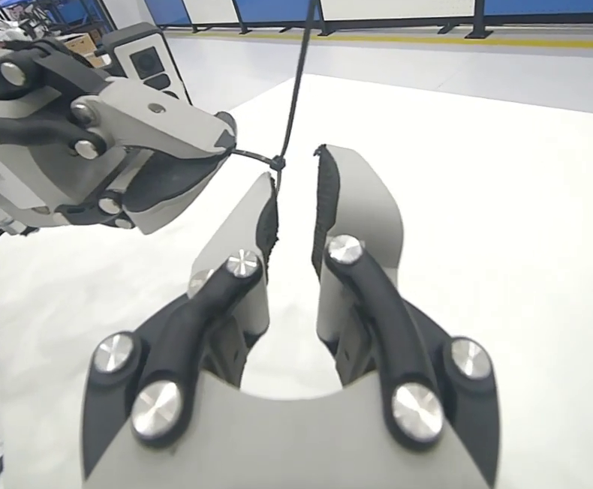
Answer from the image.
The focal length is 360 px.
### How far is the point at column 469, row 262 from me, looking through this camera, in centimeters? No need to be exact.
27 centimeters

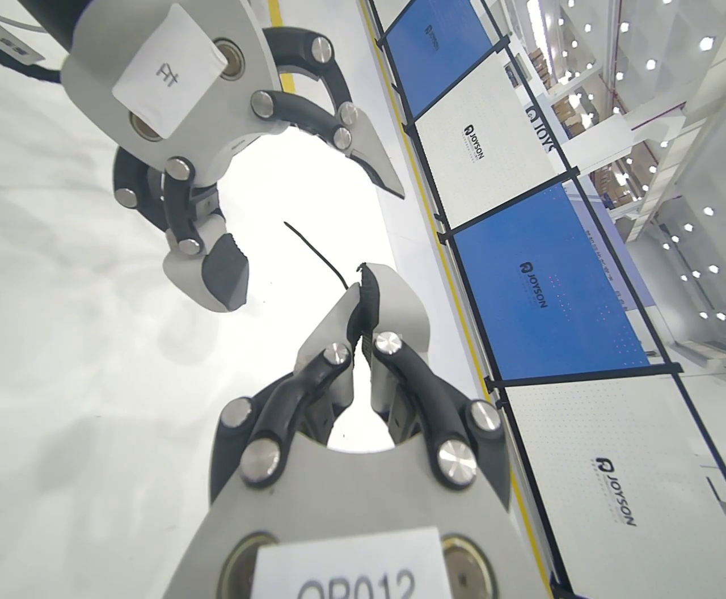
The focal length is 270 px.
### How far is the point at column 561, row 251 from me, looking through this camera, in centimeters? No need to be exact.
189 centimeters

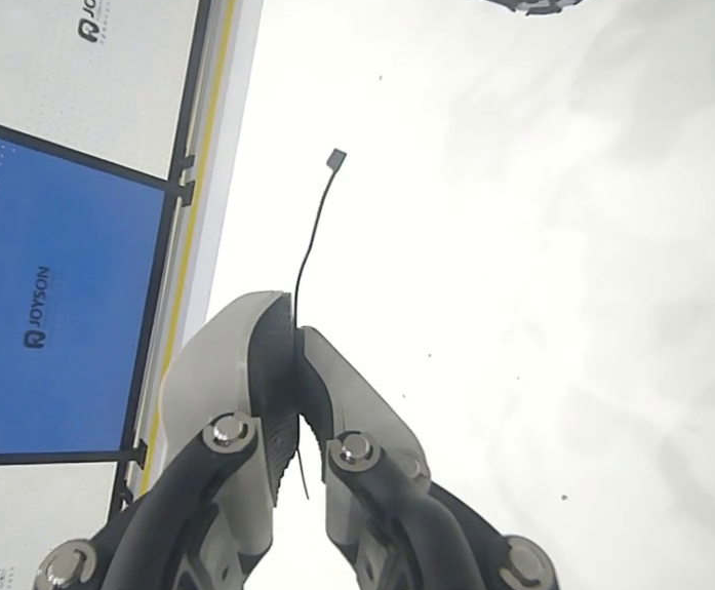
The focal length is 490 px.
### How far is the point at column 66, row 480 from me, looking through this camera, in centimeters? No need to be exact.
199 centimeters

